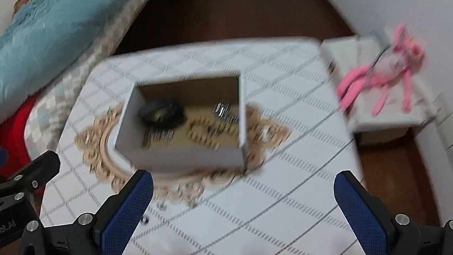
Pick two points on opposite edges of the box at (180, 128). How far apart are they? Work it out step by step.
Real size ≈ 13.3 cm
Endpoints: (178, 80), (182, 171)
Apparent size = √((182 - 178)² + (171 - 80)²) = 91 px
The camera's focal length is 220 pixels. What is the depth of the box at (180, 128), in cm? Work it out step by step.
Depth = focal length × real size / apparent size = 220 × 13.3 / 91 = 32.2 cm
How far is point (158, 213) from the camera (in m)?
0.261
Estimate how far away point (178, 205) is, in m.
0.267
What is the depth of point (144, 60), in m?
0.454
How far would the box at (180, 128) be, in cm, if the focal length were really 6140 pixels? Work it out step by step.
Depth = focal length × real size / apparent size = 6140 × 13.3 / 91 = 897.4 cm
